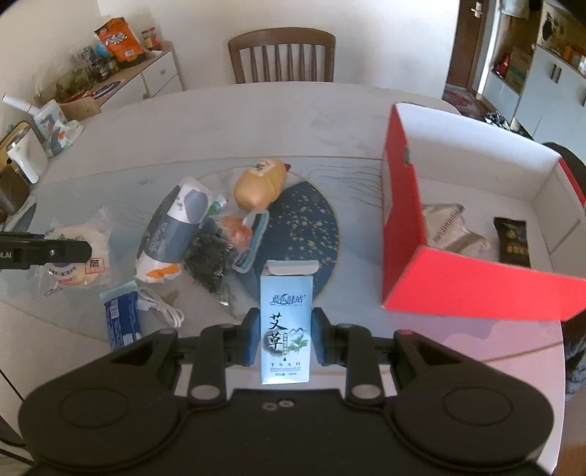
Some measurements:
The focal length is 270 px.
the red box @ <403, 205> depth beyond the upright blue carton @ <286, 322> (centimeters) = 8.7
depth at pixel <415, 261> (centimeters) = 16.6
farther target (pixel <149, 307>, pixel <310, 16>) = pixel <310, 16>
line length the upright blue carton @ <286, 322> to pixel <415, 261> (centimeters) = 9.9
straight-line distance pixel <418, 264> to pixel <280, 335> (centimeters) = 10.6
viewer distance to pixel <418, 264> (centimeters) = 16.7
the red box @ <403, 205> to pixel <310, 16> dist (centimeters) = 106.8
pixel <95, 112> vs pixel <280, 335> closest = pixel <280, 335>
